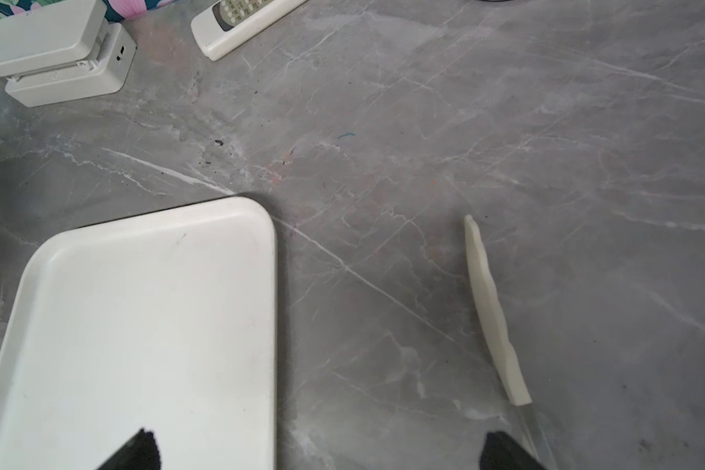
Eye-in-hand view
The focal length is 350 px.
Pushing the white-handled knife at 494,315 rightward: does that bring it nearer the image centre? no
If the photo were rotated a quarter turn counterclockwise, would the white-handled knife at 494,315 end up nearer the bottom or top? top
